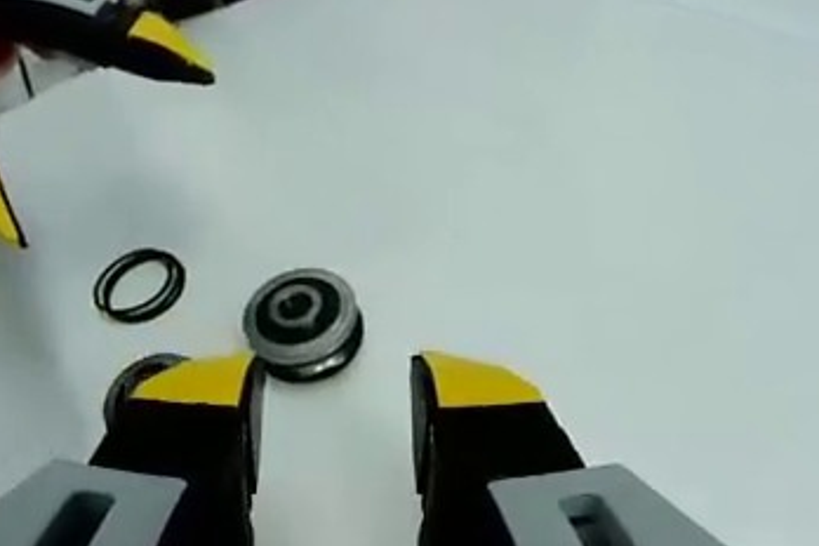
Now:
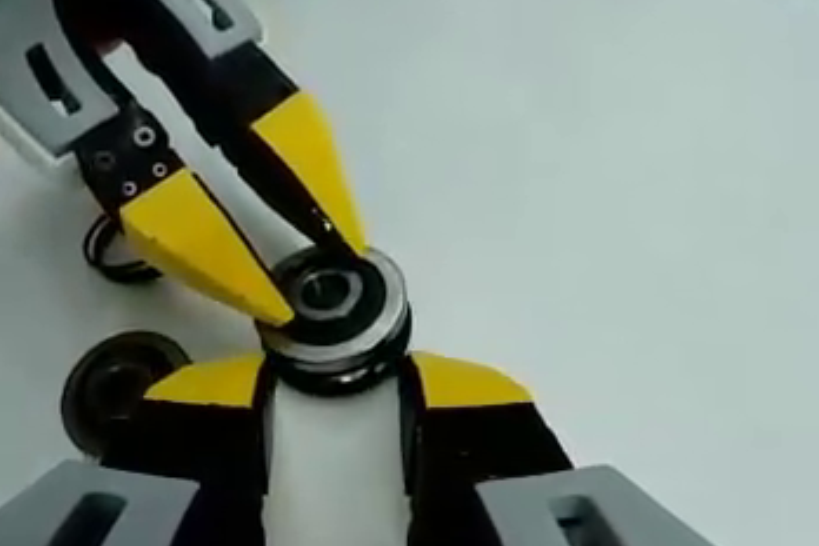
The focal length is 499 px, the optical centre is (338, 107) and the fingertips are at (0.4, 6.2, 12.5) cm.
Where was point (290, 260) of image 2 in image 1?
[269, 283]
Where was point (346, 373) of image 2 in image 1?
[318, 366]
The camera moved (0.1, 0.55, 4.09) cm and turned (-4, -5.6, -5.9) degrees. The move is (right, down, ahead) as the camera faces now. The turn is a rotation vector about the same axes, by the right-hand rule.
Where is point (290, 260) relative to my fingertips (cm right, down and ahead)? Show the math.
Match in image 1: (269, 283)
Lens distortion: too large to triangulate
Estimated depth ≈ 13.7 cm
Right of the camera = (x - centre x) * depth / focal length = (290 - 338) * 13.7 / 499 = -1.3 cm
Down from the camera = (y - centre y) * depth / focal length = (260 - 107) * 13.7 / 499 = 4.2 cm
Offset = (right, down, depth) - fingertips = (-1.3, 4.2, 13.7) - (0.4, 6.2, 12.5) = (-1.7, -2.0, 1.2) cm
Would closing now pinch that exact spot? no
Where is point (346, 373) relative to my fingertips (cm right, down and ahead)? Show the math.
Match in image 1: (318, 366)
Lens distortion: large, but it has little effect on this depth
With the camera's turn undone = (318, 366) rotated by (4, 5.6, 5.9) degrees = (343, 322)
Parallax in y = 322 - 373 = -51 px
Pixels from centre = 322 - 107 = 215 px
Depth = (focal length * move down - pixels from centre * move ahead) / parallax = (499 * 0.55 - 215 * 4.09) / (-51) = (274.45 - 879.35) / (-51) = -604.9 / (-51) = 11.9 cm
Right of the camera ≈ 0.2 cm
Down from the camera ≈ 7.1 cm
Offset = (right, down, depth) - fingertips = (0.2, 7.1, 11.9) - (0.4, 6.2, 12.5) = (-0.2, 0.9, -0.6) cm
Would closing now pinch that exact spot? yes
